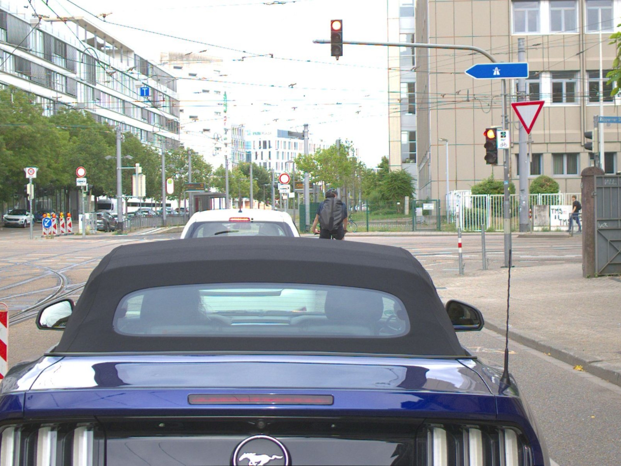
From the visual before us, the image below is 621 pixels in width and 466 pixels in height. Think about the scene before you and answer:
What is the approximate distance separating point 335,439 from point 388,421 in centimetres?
18

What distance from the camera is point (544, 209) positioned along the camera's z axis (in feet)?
242

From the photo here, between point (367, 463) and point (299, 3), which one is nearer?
point (367, 463)

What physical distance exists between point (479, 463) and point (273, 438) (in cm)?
59

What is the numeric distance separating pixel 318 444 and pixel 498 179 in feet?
234

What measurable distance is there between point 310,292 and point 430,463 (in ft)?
3.52

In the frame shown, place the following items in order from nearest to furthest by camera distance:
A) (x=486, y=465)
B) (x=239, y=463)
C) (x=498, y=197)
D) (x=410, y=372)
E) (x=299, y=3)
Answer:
(x=239, y=463), (x=486, y=465), (x=410, y=372), (x=299, y=3), (x=498, y=197)

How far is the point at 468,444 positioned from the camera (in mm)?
3558

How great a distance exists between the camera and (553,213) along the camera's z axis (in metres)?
69.0

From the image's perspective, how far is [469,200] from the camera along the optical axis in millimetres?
71016

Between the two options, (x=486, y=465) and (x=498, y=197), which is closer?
(x=486, y=465)

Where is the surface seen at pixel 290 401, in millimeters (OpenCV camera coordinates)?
(-57, 475, 3773)

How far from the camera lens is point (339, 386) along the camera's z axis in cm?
396

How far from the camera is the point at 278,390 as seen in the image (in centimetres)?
396

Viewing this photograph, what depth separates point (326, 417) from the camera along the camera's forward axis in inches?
141

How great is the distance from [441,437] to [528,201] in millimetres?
71776

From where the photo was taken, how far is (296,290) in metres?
4.49

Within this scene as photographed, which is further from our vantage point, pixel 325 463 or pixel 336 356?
pixel 336 356

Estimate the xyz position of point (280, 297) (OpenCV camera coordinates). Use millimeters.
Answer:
(-101, 216, 4496)

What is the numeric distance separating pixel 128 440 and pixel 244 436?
0.32 meters

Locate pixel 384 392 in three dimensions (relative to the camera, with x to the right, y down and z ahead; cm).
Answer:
(22, 47, 398)

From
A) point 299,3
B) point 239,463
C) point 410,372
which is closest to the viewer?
point 239,463

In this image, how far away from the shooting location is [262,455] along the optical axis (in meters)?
3.61
